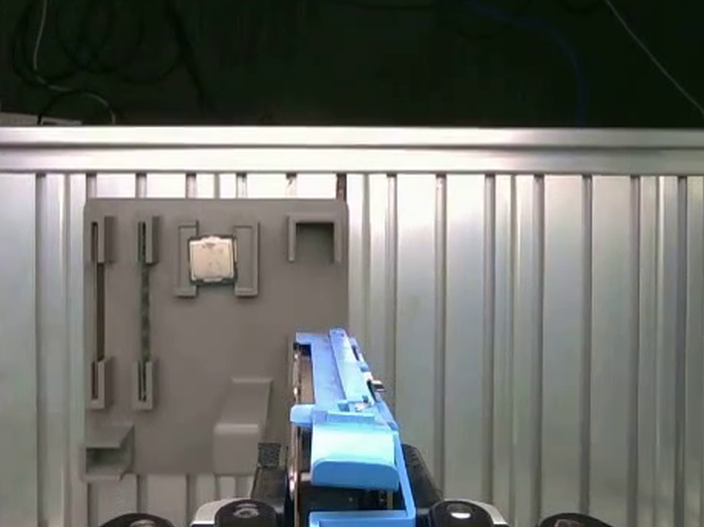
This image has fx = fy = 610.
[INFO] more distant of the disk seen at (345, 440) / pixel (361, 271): Pixel (361, 271).
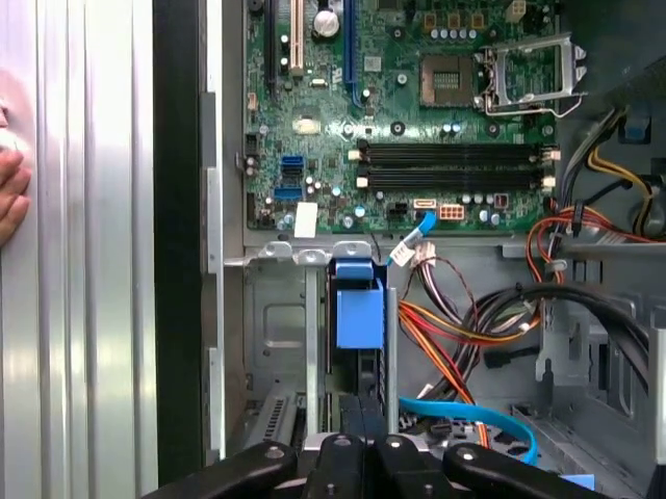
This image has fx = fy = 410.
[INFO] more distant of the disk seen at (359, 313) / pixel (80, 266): Pixel (80, 266).
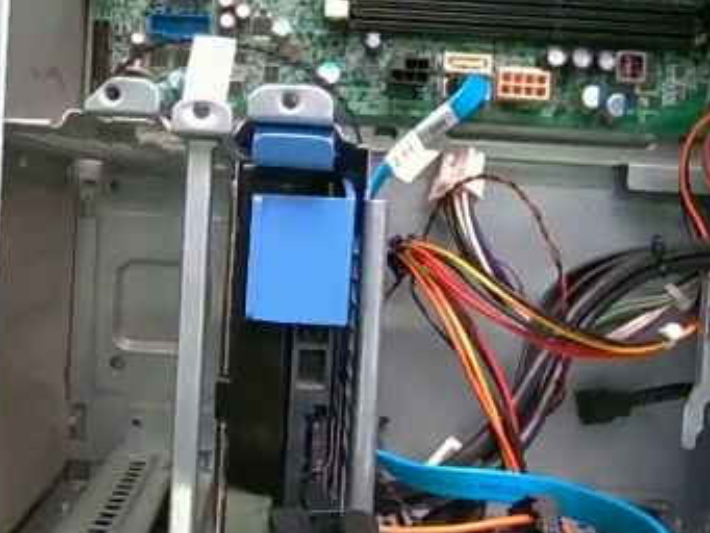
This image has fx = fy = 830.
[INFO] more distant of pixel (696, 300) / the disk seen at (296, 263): Pixel (696, 300).
